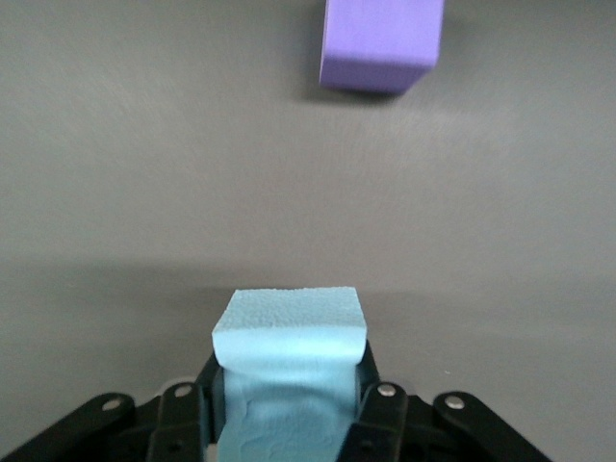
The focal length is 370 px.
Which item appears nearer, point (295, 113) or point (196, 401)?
point (196, 401)

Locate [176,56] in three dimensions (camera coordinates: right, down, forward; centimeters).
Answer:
(-9.3, -12.2, 25.7)

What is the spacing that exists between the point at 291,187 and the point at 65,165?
0.526ft

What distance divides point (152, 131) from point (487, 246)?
10.20 inches

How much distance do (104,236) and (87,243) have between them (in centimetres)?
1.4

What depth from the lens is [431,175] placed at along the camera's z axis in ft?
0.894

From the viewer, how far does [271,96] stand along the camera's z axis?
26.2cm

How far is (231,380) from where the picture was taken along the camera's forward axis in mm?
149

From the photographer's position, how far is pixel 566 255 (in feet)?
0.928

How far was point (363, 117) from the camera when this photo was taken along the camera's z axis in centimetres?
26.6

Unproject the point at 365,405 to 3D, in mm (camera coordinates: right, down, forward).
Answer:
(16, 51, 109)

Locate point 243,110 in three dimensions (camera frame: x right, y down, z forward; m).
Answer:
(-0.047, -0.086, 0.262)

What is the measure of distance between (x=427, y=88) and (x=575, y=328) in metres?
0.219

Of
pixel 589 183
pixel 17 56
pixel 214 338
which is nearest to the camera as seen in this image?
pixel 214 338

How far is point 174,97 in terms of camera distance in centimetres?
26.0

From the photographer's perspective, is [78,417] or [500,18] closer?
[78,417]

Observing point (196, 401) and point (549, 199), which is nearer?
point (196, 401)

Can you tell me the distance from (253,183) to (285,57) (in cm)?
9.1

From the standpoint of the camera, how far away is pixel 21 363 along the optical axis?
0.276 meters

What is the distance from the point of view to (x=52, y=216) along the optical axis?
10.44 inches

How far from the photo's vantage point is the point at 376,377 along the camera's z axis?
12.7 cm

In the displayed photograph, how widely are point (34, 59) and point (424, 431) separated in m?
0.320

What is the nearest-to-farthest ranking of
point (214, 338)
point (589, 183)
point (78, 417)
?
point (78, 417) → point (214, 338) → point (589, 183)
